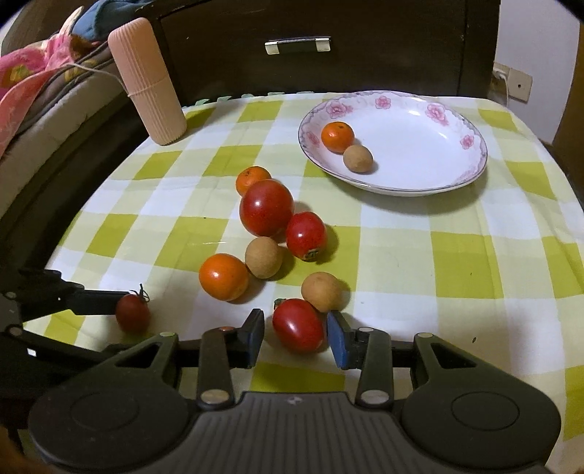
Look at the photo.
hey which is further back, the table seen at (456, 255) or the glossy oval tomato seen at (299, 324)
The table
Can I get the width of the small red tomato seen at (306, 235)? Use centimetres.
Approx. 2.8 cm
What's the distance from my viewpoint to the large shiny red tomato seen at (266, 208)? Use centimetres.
Approx. 18.8 cm
